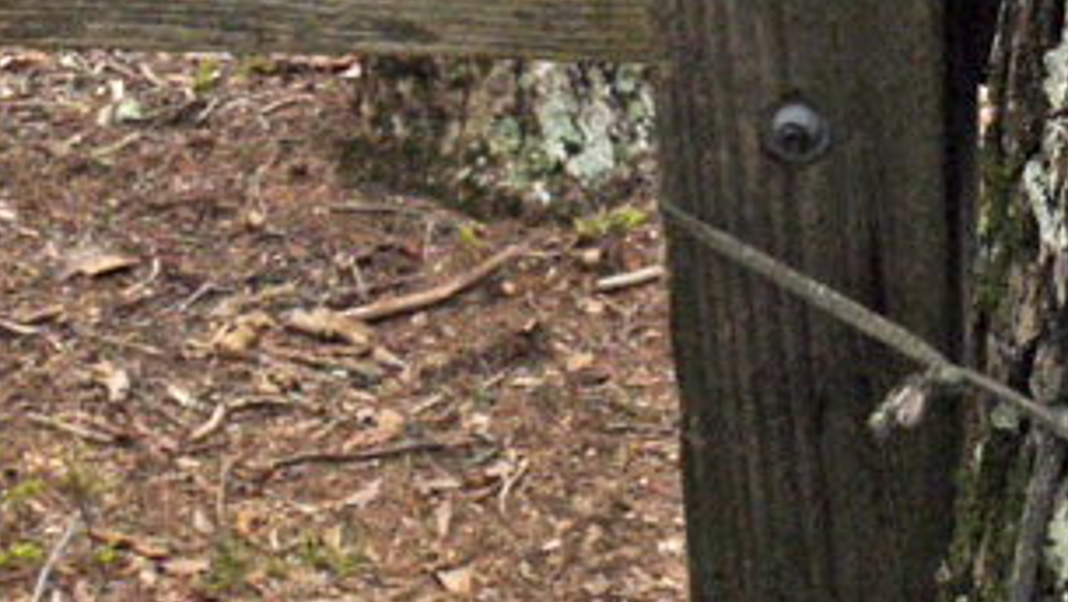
Q: Guess the length of the twig on ground near [369, 453]. Tell me briefly.
A: Best guess, 0.16 m.
Q: What depth does the camera see the twig on ground near [369, 453] at? Tell me briefly.
A: Roughly 1.99 m.
